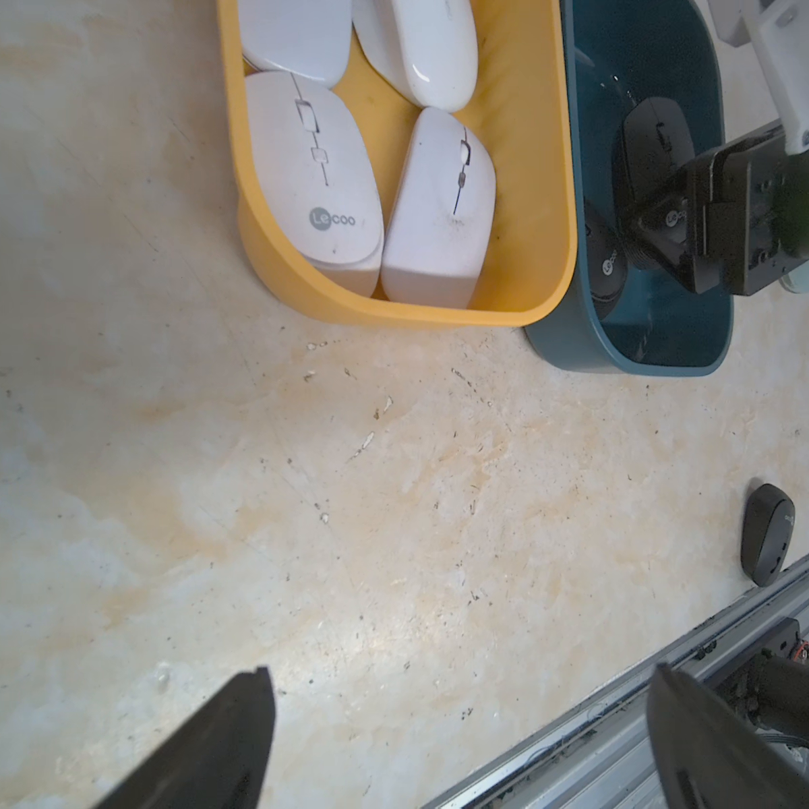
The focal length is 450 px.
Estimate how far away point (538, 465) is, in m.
0.30
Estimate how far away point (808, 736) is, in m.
0.40
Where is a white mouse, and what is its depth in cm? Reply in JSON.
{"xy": [443, 209], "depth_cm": 23.3}
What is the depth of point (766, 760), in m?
0.07
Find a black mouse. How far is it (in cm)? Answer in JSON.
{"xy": [767, 515], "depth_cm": 45.5}
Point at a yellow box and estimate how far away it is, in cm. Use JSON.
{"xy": [516, 113], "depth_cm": 25.1}
